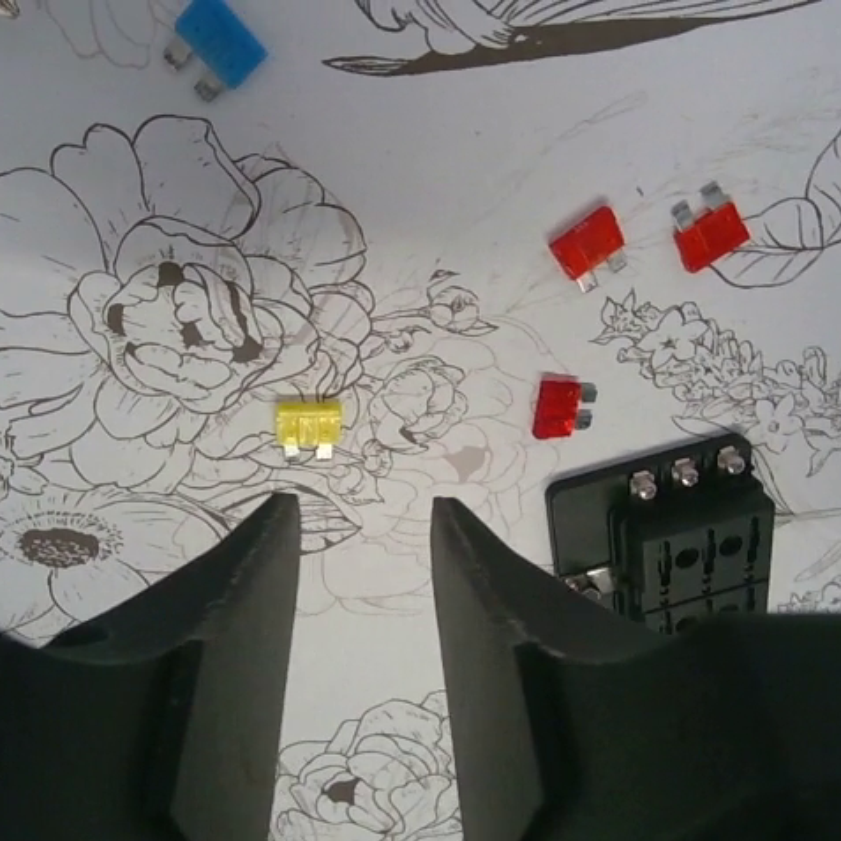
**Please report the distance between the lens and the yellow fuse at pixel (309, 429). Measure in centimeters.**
That's 20.4 centimeters.

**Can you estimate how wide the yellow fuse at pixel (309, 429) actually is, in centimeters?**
Just about 1.9 centimeters.

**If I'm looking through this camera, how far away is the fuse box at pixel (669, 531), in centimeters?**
Somewhere near 22.0 centimeters.

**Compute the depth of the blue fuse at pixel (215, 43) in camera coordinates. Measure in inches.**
About 6.2 inches from the camera.

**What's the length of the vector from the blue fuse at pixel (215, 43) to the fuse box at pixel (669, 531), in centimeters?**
Looks like 18.9 centimeters.

